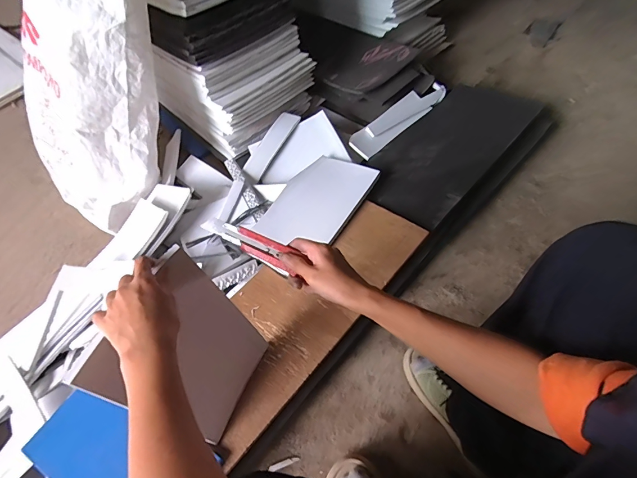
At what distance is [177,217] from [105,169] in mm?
233

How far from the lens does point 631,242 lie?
1.147ft

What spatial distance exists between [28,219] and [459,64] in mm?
1379

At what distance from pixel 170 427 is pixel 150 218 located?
62.2 cm

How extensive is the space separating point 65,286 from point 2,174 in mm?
628

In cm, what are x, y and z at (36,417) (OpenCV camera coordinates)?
(-47.5, 30.1, 63.5)

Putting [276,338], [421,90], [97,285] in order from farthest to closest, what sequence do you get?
1. [421,90]
2. [97,285]
3. [276,338]

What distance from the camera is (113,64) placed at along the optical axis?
0.72 m

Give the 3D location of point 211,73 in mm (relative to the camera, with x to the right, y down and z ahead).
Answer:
(-241, -375, 841)

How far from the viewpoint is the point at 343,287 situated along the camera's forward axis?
0.40m

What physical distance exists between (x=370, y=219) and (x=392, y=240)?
0.07m

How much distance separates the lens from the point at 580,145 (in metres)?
0.98

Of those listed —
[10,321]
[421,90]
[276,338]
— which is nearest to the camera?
[276,338]

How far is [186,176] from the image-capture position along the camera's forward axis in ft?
3.31

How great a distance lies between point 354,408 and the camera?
65.9cm

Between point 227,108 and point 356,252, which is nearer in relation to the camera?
point 356,252

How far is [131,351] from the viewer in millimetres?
331

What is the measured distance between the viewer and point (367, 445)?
0.62m

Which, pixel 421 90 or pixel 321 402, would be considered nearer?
pixel 321 402

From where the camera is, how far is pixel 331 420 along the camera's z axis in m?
0.65

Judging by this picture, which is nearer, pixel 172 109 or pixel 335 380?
pixel 335 380

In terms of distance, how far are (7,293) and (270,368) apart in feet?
2.34

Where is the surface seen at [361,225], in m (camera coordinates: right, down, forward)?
(0.093, -0.028, 0.783)
